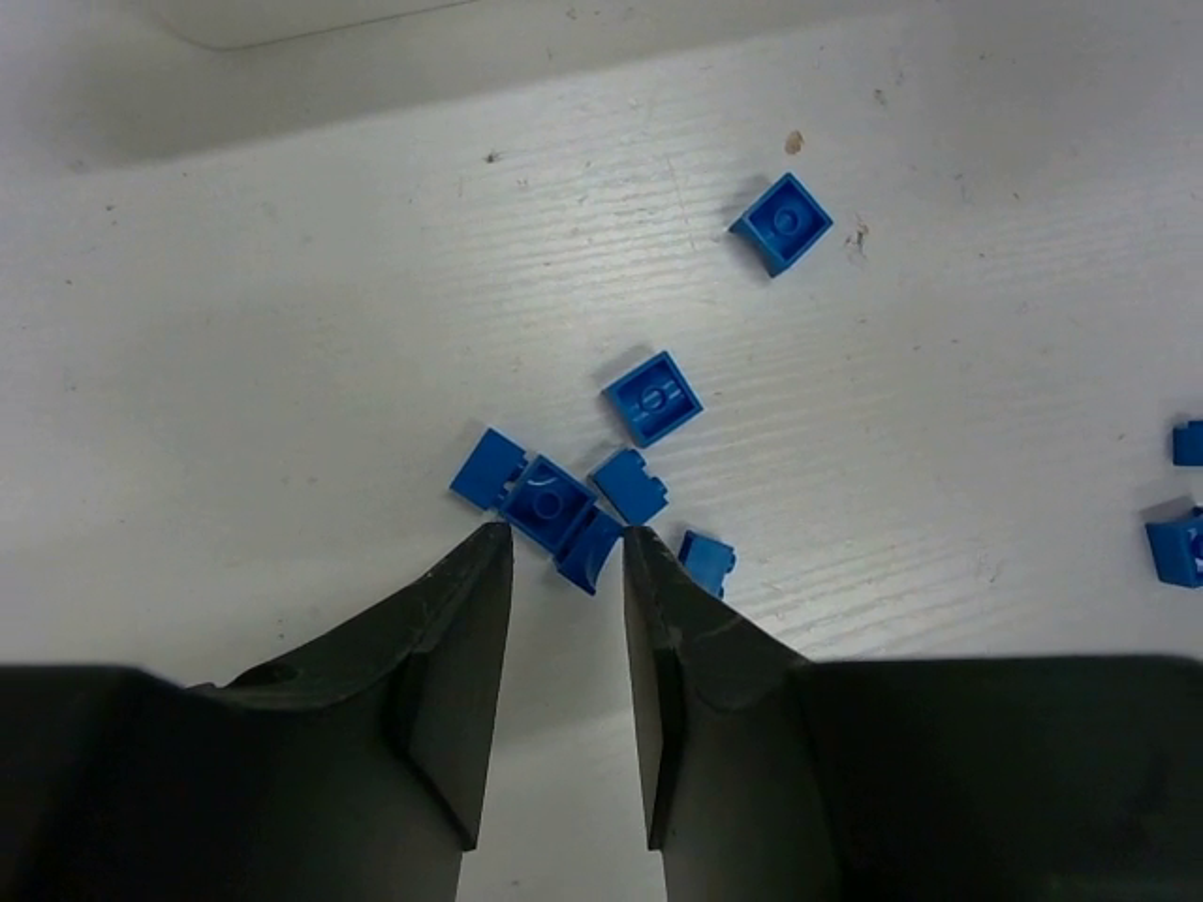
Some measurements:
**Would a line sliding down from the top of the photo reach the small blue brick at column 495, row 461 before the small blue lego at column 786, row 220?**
no

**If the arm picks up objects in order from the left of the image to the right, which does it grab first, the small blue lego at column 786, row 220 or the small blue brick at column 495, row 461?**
the small blue brick

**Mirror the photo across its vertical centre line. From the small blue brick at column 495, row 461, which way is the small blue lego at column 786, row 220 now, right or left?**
left

